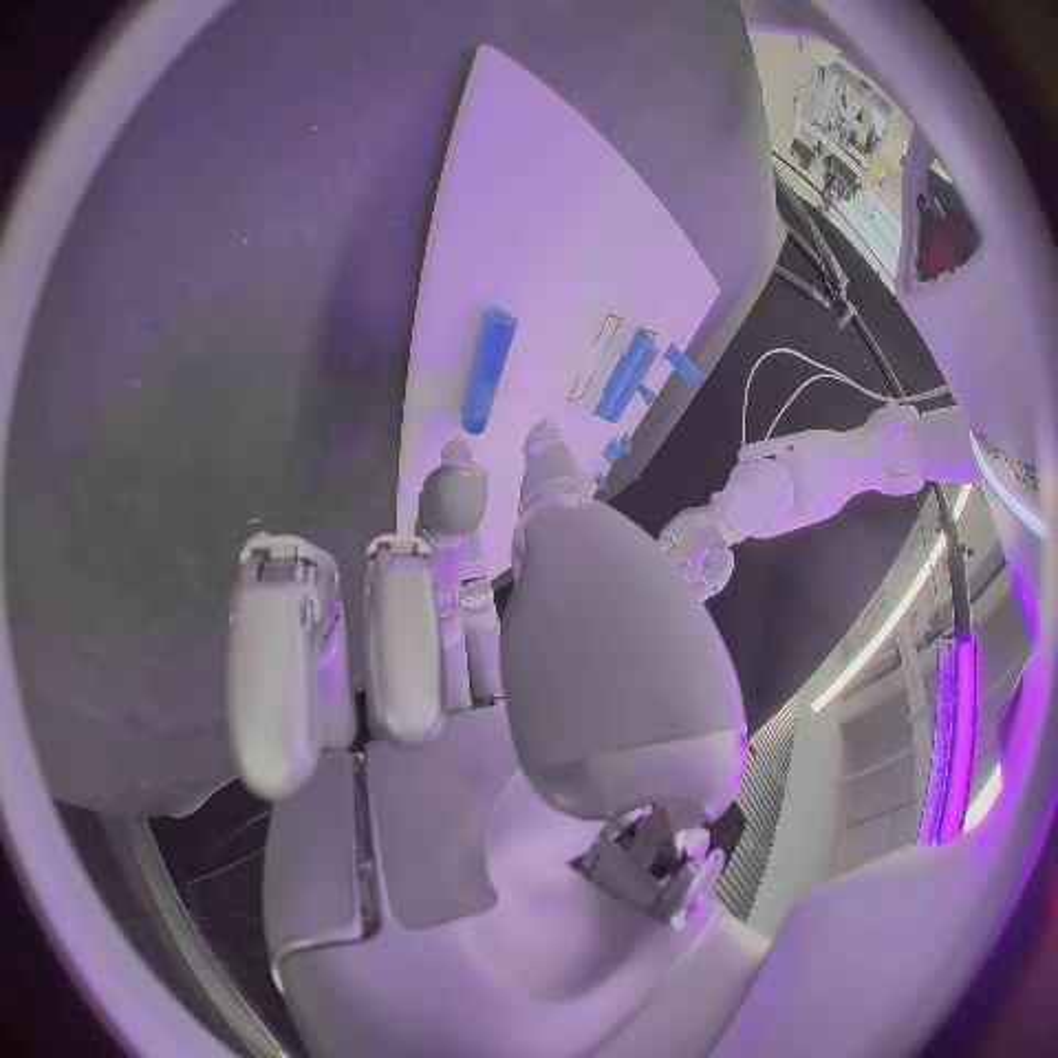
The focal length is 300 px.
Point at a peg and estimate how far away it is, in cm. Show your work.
Pixel: (488, 366)
Opposite edges: (466, 431), (502, 311)
Size in pixels = sqrt((502 - 466)^2 + (431 - 311)^2) = 125 px
True size ≈ 5.1 cm
Distance = focal length * true size / size in pixels = 300 * 5.1 / 125 = 12.2 cm
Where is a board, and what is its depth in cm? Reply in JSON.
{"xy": [574, 245], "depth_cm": 11.8}
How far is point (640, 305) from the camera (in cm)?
19.1
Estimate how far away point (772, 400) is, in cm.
54.0
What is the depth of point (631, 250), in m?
0.144
